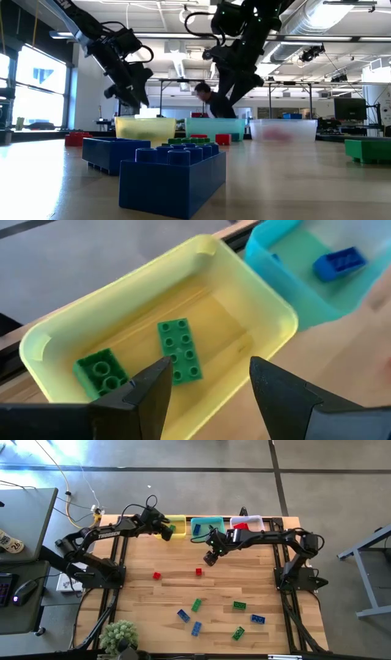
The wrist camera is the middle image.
1. Report the depth value at the blue brick seen at x=339, y=265. A rough figure will do.
10 inches
